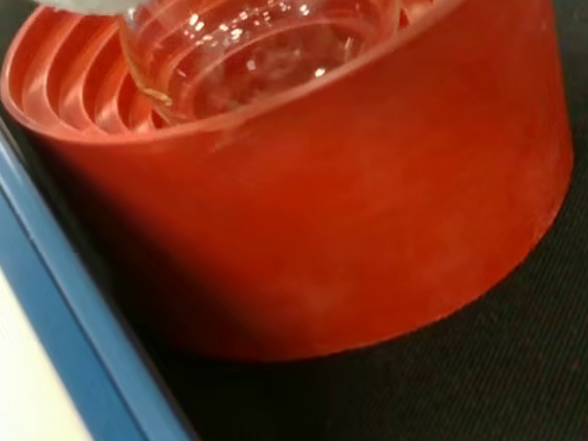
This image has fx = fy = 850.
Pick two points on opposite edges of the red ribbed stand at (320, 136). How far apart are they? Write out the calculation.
Actual size ~ 8.0 cm
Opposite edges: (88, 219), (557, 52)
Apparent size = sqrt((557 - 88)**2 + (219 - 52)**2) = 498 px
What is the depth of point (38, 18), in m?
0.170
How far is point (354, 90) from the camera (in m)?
0.111
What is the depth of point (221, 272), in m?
0.134
